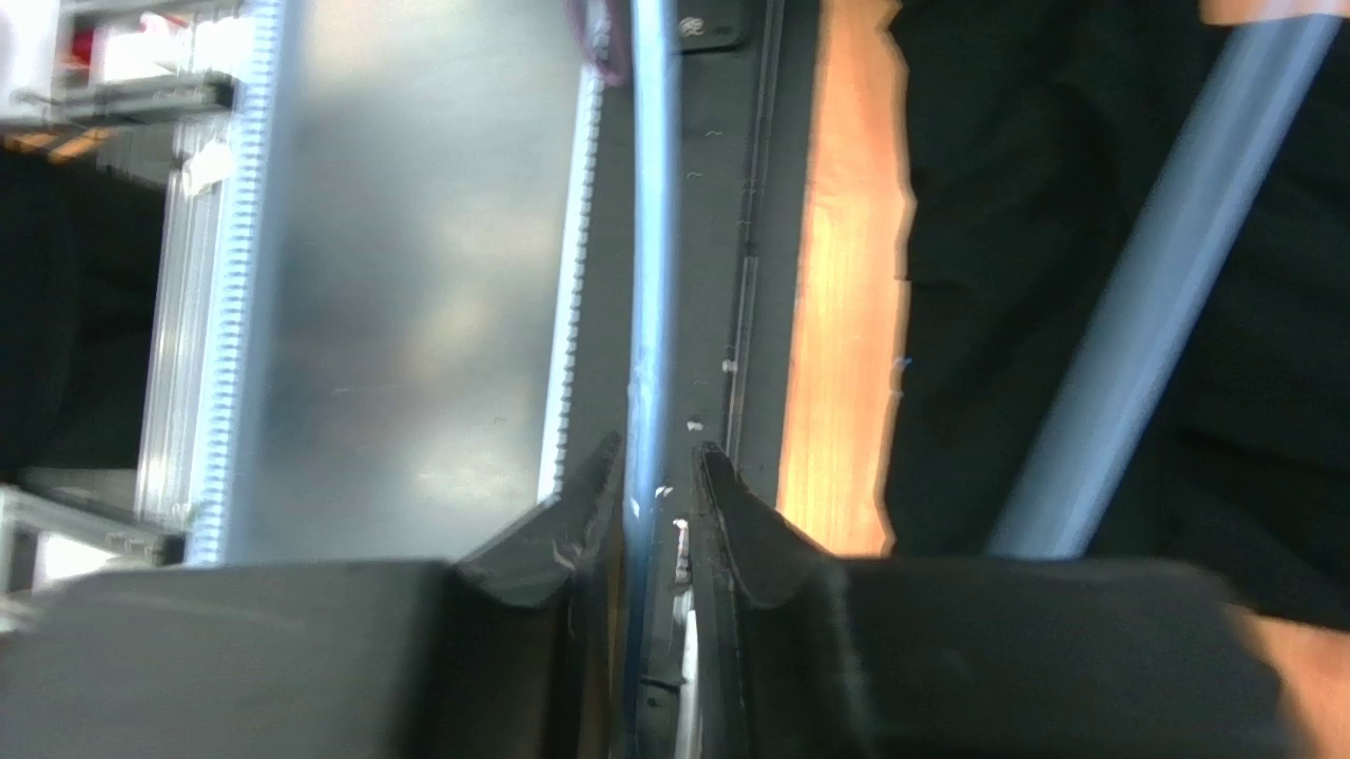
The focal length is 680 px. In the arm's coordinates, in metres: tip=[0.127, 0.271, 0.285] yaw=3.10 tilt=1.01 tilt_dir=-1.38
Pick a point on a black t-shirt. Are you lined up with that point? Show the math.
Black t-shirt: pixel (1057, 82)
Where the gripper would land, going straight down: (834, 442)
Error right in the picture ≈ 0.119 m
Error up in the picture ≈ 0.172 m
Picture right, in the arm's axes = (cos(yaw), sin(yaw)) = (cos(3.10), sin(3.10)) = (-0.999, 0.042)
Picture up, in the arm's axes = (-sin(yaw), cos(yaw)) = (-0.042, -0.999)
Move = error right × picture right + error up × picture up = 0.119 × (-0.999, 0.042) + 0.172 × (-0.042, -0.999) = (-0.126, -0.167) m
Target = tip + move = (0.127, 0.271) + (-0.126, -0.167) = (0.001, 0.104) m
Distance to move = √((-0.126)² + (-0.167)²) = 0.209 m
Lined up (within 0.02 m)? 0.209 ≥ 0.02, so no
